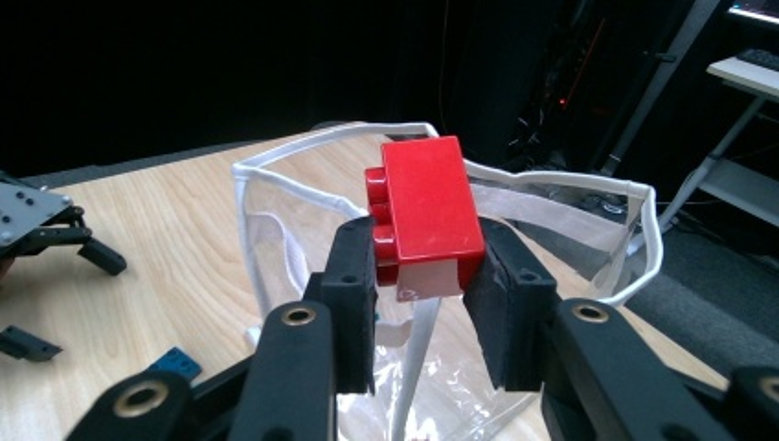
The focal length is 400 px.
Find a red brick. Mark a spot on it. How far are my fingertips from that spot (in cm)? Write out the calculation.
Where the fingertips would meet: pixel (420, 244), depth ≈ 11.2 cm
Red brick: pixel (427, 214), depth ≈ 9.4 cm
Forward = object depth - fingertip depth = 9.4 - 11.2 = -1.8 cm
Right of the fingertips ≈ 0.0 cm
Down from the fingertips ≈ -0.8 cm
Straight-line distance = sqrt(forward^2 + right^2 + down^2) = sqrt((-1.8)^2 + 0.0^2 + (-0.8)^2) = 2.0 cm
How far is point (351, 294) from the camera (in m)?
0.07
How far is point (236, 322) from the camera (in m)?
0.38
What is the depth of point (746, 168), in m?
1.51
